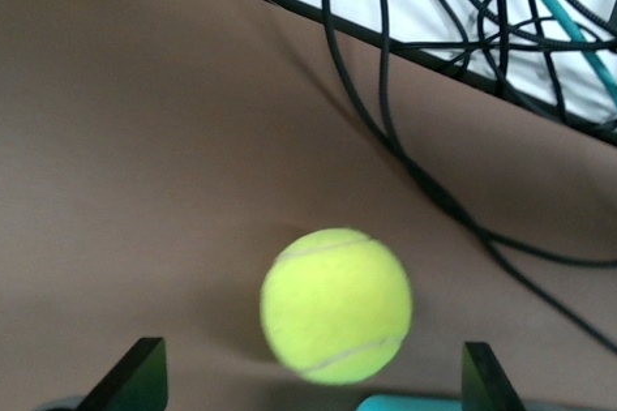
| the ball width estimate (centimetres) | 6.4 |
